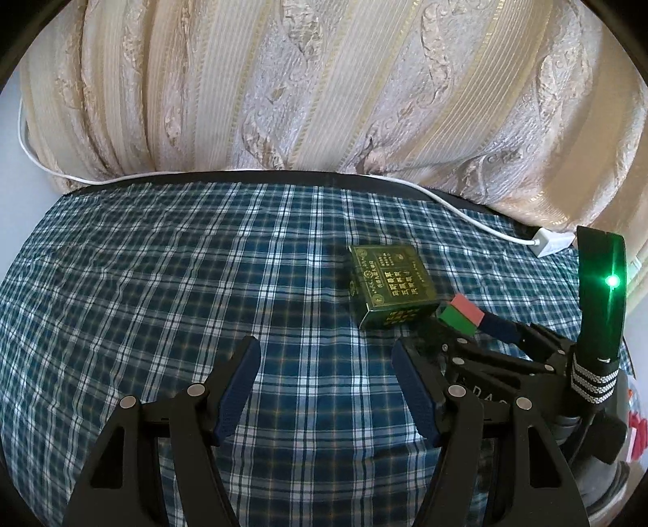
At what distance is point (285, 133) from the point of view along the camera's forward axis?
306mm

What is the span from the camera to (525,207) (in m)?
0.319

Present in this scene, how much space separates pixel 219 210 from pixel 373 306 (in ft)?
0.714

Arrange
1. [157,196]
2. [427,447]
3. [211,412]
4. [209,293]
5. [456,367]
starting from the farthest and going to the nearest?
1. [157,196]
2. [209,293]
3. [427,447]
4. [456,367]
5. [211,412]

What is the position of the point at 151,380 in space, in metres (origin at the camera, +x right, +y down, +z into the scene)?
(-0.130, 0.079, 0.142)

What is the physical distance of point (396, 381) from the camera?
17.0 cm

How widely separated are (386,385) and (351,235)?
0.528ft

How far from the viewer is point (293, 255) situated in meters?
0.241

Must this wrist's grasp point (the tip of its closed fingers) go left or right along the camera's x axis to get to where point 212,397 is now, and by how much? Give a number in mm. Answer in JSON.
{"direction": "left", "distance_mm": 37}

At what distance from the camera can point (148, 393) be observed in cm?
13.5

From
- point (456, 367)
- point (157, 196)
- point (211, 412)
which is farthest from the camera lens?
point (157, 196)

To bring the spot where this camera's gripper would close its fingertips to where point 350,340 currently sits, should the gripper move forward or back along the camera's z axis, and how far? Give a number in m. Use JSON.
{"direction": "forward", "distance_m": 0.058}

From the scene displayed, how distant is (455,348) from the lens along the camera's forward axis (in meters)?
0.136

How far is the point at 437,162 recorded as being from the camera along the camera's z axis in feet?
1.012

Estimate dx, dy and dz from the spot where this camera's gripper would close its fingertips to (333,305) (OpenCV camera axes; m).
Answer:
(0.007, -0.009, 0.078)

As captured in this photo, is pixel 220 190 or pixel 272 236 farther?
pixel 220 190

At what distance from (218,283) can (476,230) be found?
35.1cm

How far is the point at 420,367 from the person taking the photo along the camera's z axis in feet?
0.290

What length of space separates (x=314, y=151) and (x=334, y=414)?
1.073ft

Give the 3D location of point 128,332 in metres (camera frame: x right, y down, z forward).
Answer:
(-0.170, 0.049, 0.162)

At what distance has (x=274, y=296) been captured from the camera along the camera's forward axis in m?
0.208

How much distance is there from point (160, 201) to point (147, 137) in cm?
13.1

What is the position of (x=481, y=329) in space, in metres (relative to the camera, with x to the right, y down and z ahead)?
(0.136, 0.047, 0.183)

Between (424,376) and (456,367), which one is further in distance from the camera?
(456,367)

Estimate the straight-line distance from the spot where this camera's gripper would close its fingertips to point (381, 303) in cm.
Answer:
6.4

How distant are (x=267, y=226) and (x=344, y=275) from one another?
10.2 centimetres

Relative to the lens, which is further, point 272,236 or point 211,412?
point 272,236
